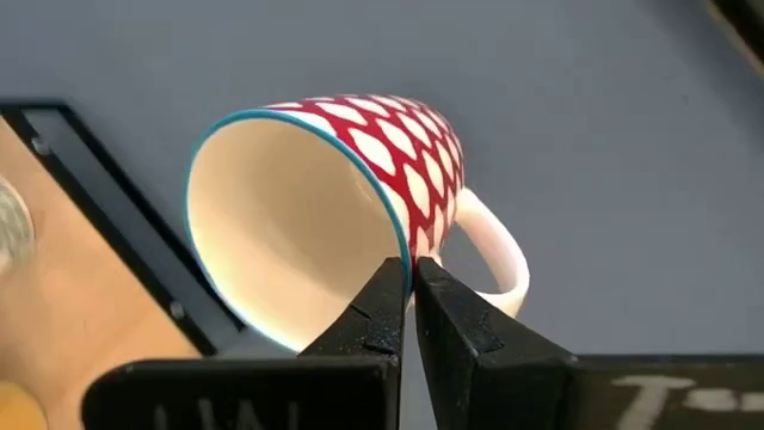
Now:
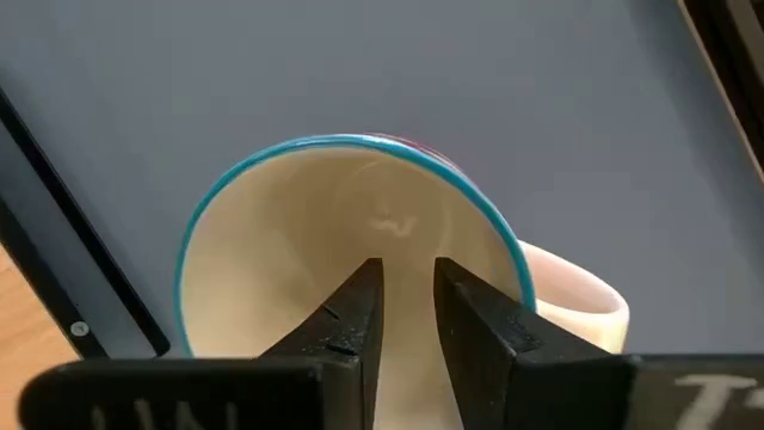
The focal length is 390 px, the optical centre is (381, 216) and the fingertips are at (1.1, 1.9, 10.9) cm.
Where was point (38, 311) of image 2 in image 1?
[141, 295]
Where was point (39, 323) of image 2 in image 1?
[145, 307]
